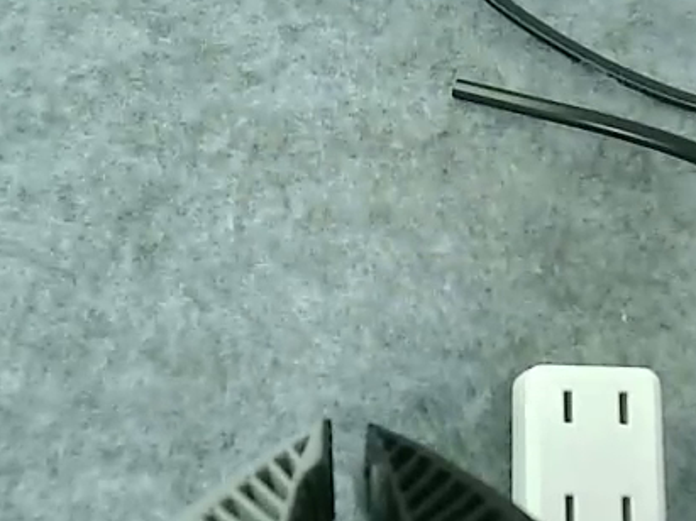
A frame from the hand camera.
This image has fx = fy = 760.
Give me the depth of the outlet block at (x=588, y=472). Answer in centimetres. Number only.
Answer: 15.7
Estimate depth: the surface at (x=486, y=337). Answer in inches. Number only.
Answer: 7.5
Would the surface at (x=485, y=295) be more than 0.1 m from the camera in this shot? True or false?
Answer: true
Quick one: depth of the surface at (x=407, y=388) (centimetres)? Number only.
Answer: 18.5
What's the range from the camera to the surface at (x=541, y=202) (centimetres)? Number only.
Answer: 20.4
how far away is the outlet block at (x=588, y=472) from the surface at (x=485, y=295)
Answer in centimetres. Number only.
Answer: 5.4
